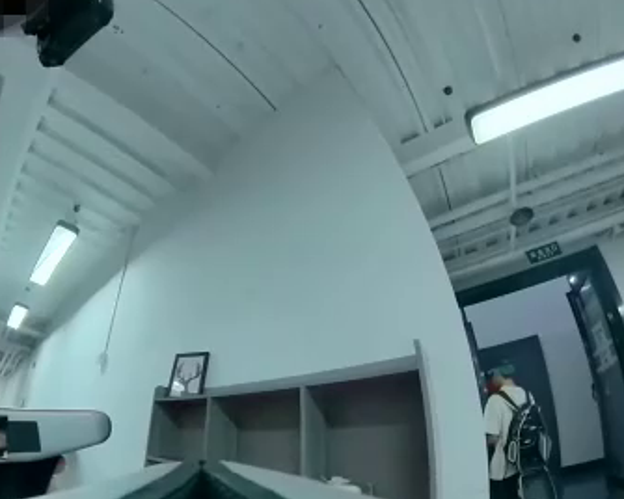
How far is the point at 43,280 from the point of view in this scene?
6.392 feet

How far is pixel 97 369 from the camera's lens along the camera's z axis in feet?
4.636

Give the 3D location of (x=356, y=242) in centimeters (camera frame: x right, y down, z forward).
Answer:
(13.5, -2.1, 91.1)

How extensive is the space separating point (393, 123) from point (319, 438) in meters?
1.852

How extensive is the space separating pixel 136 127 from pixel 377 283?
5.332ft

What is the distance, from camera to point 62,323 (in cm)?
242.4

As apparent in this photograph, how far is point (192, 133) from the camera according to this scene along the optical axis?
5.671 feet

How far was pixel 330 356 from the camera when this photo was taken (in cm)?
74.6

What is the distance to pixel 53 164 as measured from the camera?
158.3cm

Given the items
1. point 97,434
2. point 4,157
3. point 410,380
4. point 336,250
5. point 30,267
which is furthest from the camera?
point 30,267

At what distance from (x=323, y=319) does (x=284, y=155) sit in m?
0.882

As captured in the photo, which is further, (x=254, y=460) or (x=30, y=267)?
(x=30, y=267)

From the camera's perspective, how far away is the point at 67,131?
1.459 metres

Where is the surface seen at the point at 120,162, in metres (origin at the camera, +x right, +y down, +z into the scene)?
(-1.324, -0.721, 1.770)

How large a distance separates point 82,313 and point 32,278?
67.1 cm

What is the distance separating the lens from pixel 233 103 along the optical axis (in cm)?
164.3

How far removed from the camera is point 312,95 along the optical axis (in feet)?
5.123

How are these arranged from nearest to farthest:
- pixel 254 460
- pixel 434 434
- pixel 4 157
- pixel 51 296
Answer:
pixel 434 434 → pixel 254 460 → pixel 4 157 → pixel 51 296

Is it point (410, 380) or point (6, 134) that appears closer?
point (410, 380)

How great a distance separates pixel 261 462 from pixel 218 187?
1450mm

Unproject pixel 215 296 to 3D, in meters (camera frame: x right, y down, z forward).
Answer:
(-0.400, 0.193, 1.133)

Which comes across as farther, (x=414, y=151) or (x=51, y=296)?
(x=51, y=296)

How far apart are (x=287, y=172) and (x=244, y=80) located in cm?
70.8
